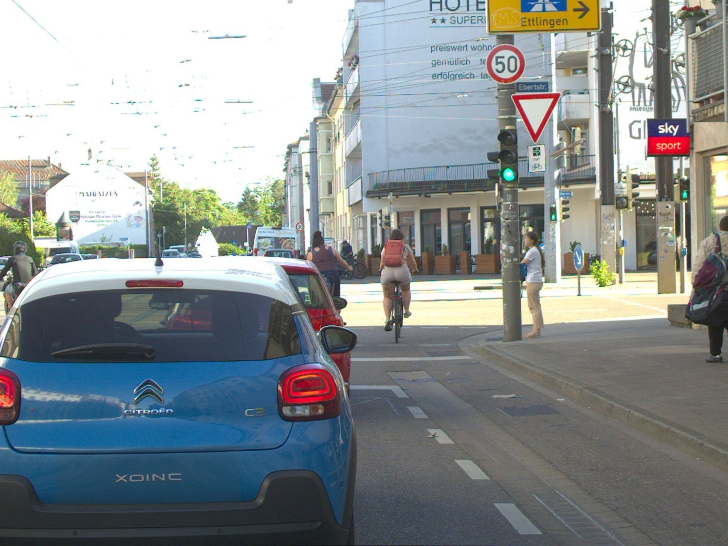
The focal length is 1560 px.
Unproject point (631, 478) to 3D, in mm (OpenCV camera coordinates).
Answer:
(1767, 1346, 10286)

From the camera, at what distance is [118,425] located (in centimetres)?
609

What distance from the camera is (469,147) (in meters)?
74.1

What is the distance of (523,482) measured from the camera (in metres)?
10.3

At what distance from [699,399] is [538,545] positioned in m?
6.10

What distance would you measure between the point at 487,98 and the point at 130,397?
6889 cm

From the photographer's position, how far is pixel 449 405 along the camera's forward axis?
15.9 m

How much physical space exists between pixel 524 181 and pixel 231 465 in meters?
59.9

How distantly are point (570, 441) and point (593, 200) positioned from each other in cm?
5584

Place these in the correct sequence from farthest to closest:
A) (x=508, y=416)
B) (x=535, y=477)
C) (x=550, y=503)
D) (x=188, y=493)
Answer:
(x=508, y=416) → (x=535, y=477) → (x=550, y=503) → (x=188, y=493)

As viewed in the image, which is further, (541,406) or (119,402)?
(541,406)

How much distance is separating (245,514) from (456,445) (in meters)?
6.35

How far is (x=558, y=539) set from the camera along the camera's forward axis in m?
8.34

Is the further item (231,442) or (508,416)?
(508,416)

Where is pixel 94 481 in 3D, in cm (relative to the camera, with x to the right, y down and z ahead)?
(-105, 81, 608)

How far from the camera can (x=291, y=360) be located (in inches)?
247

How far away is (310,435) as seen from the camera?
621 cm

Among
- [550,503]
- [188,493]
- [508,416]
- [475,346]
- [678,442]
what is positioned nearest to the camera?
[188,493]

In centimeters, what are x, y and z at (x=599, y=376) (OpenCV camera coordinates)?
(249, 109, 1647)

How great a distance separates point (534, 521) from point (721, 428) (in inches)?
134

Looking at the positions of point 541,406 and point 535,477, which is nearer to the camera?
point 535,477

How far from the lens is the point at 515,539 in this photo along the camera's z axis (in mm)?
8260

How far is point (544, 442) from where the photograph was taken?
40.7ft
